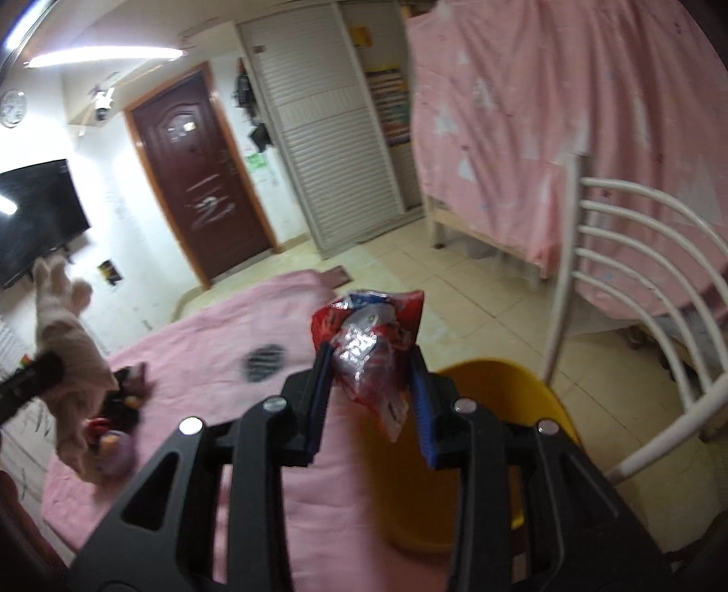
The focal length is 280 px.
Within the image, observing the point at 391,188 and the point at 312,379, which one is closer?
the point at 312,379

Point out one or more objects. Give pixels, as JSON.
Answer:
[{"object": "yellow bin", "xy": [496, 410]}, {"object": "purple ball", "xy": [114, 451]}, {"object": "sock", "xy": [73, 355]}, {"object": "white metal bed rail", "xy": [637, 273]}]

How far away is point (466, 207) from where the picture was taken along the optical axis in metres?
1.34

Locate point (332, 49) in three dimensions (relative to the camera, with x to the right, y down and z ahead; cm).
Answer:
(-25.9, -171.5, 147.1)

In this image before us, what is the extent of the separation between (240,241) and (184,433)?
2755 mm

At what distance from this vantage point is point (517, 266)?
3.856 ft

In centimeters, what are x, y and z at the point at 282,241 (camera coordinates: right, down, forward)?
(-84.4, -44.8, 263.0)

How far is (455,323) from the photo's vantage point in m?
1.26

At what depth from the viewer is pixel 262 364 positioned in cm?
25.5

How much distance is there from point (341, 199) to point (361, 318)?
204.2 cm

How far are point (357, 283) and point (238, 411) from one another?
157.2 centimetres

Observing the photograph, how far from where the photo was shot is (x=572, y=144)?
67.8 cm

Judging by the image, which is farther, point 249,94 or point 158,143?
point 158,143

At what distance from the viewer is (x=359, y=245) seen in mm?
2218

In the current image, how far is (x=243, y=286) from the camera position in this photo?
226.8 cm

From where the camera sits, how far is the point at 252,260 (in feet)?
8.52

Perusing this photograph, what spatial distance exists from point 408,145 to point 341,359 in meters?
2.30

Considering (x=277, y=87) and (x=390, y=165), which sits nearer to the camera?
(x=277, y=87)
